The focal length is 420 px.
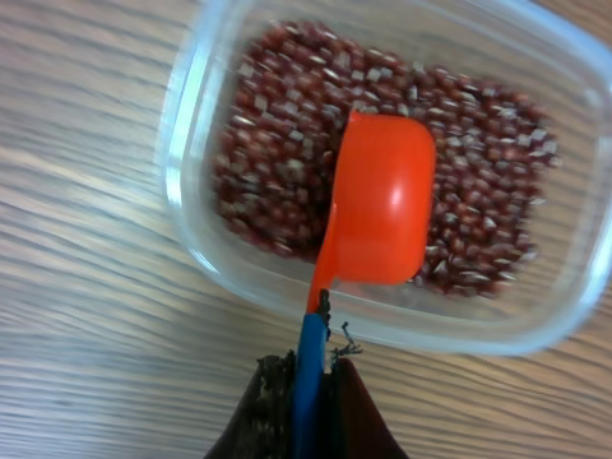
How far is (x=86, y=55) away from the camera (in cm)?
17.5

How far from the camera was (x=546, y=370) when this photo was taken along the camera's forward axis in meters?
0.234

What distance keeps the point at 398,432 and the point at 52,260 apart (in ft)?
0.623

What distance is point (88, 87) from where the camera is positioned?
17.6cm

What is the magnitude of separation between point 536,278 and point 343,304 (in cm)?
11.2

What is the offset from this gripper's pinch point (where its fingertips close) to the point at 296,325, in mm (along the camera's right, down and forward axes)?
(-8, 13, 109)

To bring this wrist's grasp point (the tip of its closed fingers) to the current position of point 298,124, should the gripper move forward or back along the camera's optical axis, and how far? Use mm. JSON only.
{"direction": "forward", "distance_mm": 67}

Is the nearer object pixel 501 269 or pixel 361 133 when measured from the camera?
pixel 361 133

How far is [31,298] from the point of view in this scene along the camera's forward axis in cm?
18.1

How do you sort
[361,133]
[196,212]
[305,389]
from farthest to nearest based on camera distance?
[196,212] > [361,133] > [305,389]

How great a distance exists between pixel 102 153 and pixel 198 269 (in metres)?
0.065

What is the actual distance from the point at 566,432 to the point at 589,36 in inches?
8.98

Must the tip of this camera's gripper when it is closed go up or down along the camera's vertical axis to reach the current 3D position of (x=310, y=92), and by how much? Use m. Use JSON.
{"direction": "up", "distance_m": 0.088}

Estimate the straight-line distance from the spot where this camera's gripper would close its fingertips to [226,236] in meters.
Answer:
0.110

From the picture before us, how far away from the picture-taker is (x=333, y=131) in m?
0.165

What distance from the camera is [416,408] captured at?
0.725 ft

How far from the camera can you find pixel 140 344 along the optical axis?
0.192m

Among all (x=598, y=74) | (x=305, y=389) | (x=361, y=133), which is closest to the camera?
(x=305, y=389)

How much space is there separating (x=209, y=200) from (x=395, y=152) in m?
0.090

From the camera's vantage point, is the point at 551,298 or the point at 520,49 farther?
the point at 551,298

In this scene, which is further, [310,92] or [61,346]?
[61,346]

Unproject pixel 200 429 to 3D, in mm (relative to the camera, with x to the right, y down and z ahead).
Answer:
(-51, 96, 201)

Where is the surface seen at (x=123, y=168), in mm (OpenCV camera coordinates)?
(-79, -26, 182)

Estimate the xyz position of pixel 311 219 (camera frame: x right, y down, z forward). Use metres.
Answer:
(0.003, -0.004, 0.171)

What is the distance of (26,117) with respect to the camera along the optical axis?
174mm

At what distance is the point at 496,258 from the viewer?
0.174 metres

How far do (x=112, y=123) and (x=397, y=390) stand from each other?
0.189 m
